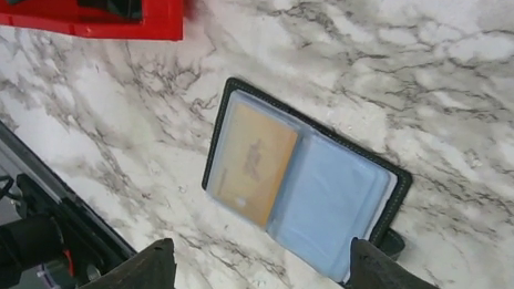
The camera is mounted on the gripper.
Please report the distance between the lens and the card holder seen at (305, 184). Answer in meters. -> 0.314 m
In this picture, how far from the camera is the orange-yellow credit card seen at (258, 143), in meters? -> 0.324 m
